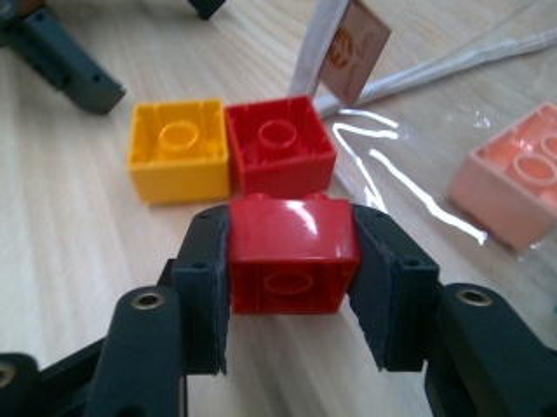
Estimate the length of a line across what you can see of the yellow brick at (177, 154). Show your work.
True size ≈ 3.6 cm
Endpoints: (175, 101), (180, 203)
Size in the image = sqrt((180 - 175)^2 + (203 - 101)^2) = 102 px
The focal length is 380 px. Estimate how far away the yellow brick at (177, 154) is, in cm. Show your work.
Depth = focal length * true size / size in the image = 380 * 3.6 / 102 = 13.4 cm
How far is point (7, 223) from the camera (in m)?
0.132
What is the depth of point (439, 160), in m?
0.149
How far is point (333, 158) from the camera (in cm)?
12.0
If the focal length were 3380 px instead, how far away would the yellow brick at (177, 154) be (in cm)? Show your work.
Depth = focal length * true size / size in the image = 3380 * 3.6 / 102 = 119.3 cm
